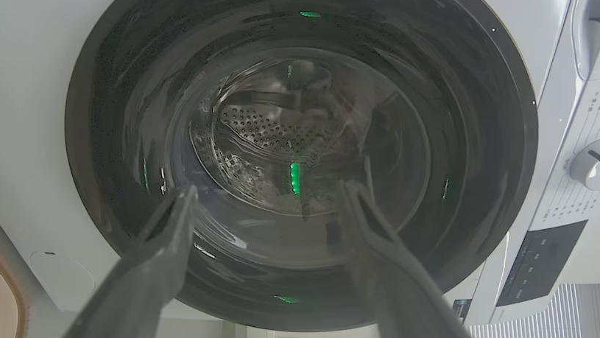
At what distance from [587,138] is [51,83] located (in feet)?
2.01

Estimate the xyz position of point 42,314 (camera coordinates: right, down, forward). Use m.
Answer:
(-0.453, 0.257, 0.593)

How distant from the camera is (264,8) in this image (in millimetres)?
306

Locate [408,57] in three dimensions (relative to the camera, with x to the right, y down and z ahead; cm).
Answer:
(9.6, -9.9, 32.8)

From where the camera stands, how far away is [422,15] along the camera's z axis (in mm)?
302

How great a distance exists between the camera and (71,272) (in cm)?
55.1

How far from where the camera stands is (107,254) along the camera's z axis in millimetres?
517

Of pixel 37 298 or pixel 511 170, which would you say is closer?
pixel 511 170

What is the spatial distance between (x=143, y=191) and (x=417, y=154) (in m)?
0.32

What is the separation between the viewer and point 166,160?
41.7cm

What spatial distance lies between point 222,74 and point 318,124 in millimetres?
138

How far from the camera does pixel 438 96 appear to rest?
1.152ft

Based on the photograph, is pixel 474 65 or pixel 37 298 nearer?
pixel 474 65

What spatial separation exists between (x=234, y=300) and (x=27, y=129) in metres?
0.34

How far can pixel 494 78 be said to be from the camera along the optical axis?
13.04 inches

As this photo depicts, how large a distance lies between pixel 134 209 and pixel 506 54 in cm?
42.0

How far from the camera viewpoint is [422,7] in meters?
0.30

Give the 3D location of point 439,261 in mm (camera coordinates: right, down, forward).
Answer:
(168, 112, 446)

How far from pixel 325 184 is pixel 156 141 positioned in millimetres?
222

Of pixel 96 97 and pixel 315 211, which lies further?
pixel 315 211

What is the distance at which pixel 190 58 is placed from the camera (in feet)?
1.11
